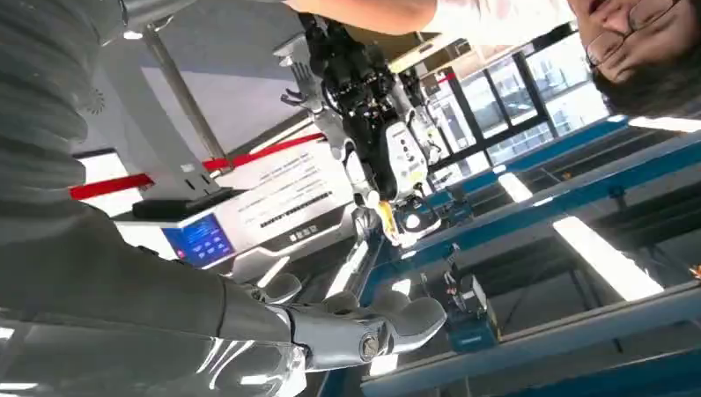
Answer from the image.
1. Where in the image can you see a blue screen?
200,239
